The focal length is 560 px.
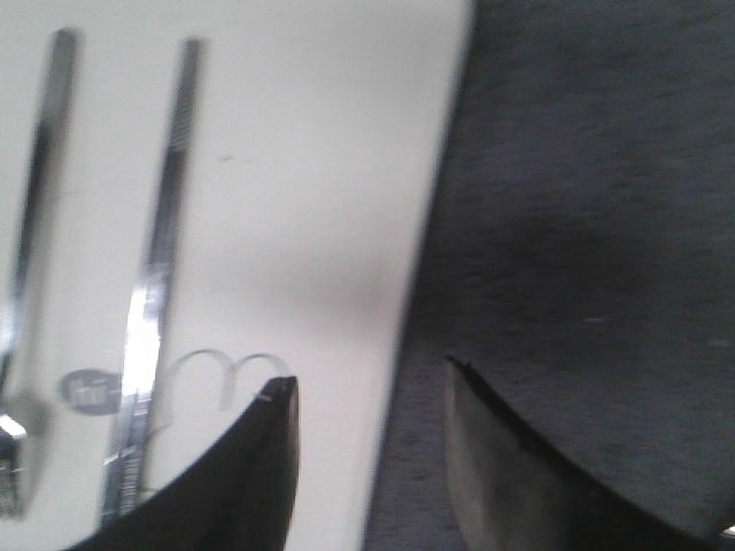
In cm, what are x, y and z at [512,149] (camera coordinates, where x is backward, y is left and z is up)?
(-22.0, -5.8, 4.4)

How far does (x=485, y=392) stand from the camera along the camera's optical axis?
0.339 ft

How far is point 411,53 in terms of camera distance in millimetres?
213

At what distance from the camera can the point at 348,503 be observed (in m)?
0.229

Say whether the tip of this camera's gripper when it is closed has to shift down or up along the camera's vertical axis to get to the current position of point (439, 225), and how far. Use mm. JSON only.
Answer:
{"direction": "up", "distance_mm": 46}

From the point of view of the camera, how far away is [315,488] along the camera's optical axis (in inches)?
9.03

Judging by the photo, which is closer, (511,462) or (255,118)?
(511,462)

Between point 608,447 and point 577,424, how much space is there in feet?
0.052

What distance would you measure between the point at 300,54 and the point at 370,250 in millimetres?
79

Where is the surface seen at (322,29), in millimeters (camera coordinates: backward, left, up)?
(-213, 16, 87)

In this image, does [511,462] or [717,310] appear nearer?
[511,462]

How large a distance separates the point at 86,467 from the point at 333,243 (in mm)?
133

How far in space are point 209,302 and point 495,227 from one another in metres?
0.116

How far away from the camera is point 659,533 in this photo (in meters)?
0.063

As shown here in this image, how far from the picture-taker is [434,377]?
228mm

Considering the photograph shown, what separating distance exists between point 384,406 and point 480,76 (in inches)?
5.29

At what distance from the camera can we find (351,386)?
226 millimetres

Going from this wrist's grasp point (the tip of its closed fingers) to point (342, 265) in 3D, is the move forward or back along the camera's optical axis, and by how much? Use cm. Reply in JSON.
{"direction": "forward", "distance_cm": 10.5}

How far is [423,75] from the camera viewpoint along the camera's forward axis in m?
0.214

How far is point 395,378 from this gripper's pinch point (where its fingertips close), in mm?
112

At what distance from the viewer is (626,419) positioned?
23.0cm

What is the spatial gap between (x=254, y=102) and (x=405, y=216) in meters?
0.072

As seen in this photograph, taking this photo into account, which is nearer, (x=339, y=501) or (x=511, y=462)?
(x=511, y=462)

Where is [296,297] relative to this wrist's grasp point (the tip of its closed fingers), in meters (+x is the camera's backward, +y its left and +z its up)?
(-0.106, 0.029, 0.018)

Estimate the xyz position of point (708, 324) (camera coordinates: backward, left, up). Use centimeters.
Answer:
(-22.7, -13.7, -2.5)
